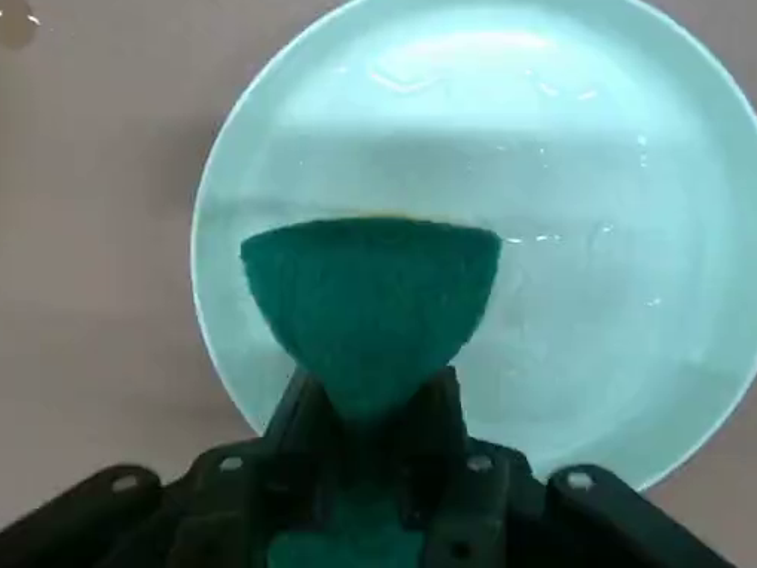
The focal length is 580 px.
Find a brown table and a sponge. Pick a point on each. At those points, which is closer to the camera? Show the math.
Brown table: pixel (67, 347), depth ≈ 20.8 cm
Sponge: pixel (371, 302), depth ≈ 12.9 cm
Compare the depths: 12.9 < 20.8
Answer: sponge
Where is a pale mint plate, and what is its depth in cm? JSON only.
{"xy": [631, 228], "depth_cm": 18.9}
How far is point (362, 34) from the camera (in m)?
0.172
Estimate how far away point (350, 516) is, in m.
0.120
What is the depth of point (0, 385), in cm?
21.2
